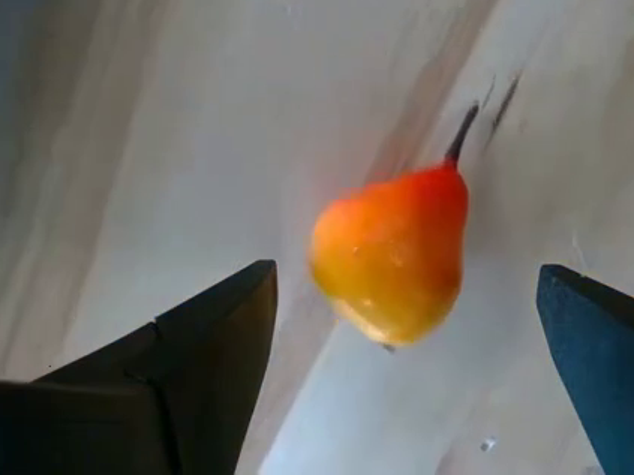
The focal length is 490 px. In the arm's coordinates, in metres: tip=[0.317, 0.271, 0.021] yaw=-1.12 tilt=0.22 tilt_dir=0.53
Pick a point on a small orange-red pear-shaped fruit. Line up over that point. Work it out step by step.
Small orange-red pear-shaped fruit: pixel (393, 259)
Going straight down, the gripper lands at: (410, 293)
Gap right in the picture ≈ -0.005 m
Gap up in the picture ≈ 0.013 m
Picture right, in the arm's axes = (cos(yaw), sin(yaw)) = (cos(-1.12), sin(-1.12)) = (0.436, -0.900)
Picture up, in the arm's axes = (-sin(yaw), cos(yaw)) = (0.900, 0.436)
Move = gap right · picture right + gap up · picture up = -0.005 · (0.436, -0.900) + 0.013 · (0.900, 0.436) = (0.010, 0.010) m
Goal = tip + move = (0.317, 0.271) + (0.010, 0.010) = (0.327, 0.281) m
Distance to move = √(0.010² + 0.010²) = 0.014 m
Already lined up (within 0.02 m)? 0.014 < 0.02, so yes
